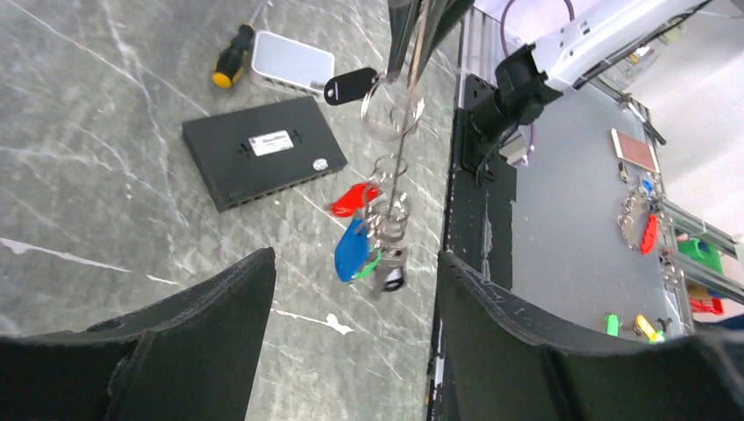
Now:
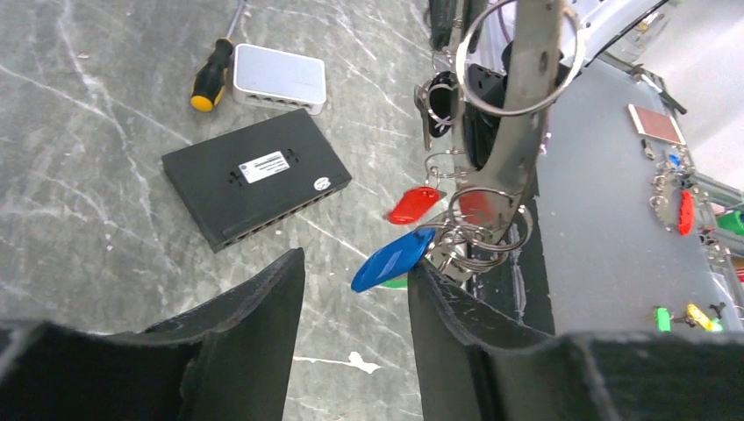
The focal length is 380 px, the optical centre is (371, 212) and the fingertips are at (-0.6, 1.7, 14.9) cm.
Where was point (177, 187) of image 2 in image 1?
[192, 151]
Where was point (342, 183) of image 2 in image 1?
[338, 167]
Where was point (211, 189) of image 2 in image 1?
[223, 157]
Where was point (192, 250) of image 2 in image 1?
[200, 208]
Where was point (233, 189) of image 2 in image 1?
[242, 159]
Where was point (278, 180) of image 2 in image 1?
[282, 156]
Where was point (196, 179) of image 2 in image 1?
[210, 146]
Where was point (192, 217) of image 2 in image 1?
[203, 179]
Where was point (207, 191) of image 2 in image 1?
[219, 158]
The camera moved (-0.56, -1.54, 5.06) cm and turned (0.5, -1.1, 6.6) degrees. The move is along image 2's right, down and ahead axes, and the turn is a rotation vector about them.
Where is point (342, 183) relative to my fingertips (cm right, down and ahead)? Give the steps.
Same point in image 1: (338, 167)
Lens distortion: small
With the camera's turn undone = (338, 167) rotated by (-0.5, 1.1, -6.6) degrees = (341, 174)
Shift in y = 174 - 183 = -9 px, too small to triangulate
Depth by eye ≈ 40.7 cm
Right of the camera = (x - centre x) · depth / focal length = (342 - 371) · 40.7 / 380 = -3.1 cm
Down from the camera = (y - centre y) · depth / focal length = (183 - 212) · 40.7 / 380 = -3.1 cm
Offset = (right, down, depth) - fingertips = (-3.1, -3.1, 40.7) - (-0.6, 1.7, 14.9) = (-2.5, -4.8, 25.8) cm
Is that point where the fingertips would close? no
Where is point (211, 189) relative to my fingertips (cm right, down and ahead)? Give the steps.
Same point in image 1: (223, 157)
Lens distortion: small
With the camera's turn undone = (223, 157) rotated by (-0.5, 1.1, -6.6) degrees = (226, 178)
Shift in x = 226 - 211 = 15 px
Pixels from centre = 226 - 371 = -145 px
Depth = (focal length · move right - pixels from centre · move ahead) / shift = (380 · (-0.56) - (-145) · 5.06) / 15 = (-212.8 - (-733.7)) / 15 = 520.9 / 15 = 34.7 cm
Right of the camera = (x - centre x) · depth / focal length = (211 - 371) · 34.7 / 380 = -14.6 cm
Down from the camera = (y - centre y) · depth / focal length = (189 - 212) · 34.7 / 380 = -2.1 cm
Offset = (right, down, depth) - fingertips = (-14.6, -2.1, 34.7) - (-0.6, 1.7, 14.9) = (-14.0, -3.8, 19.8) cm
Is that point where the fingertips would close? no
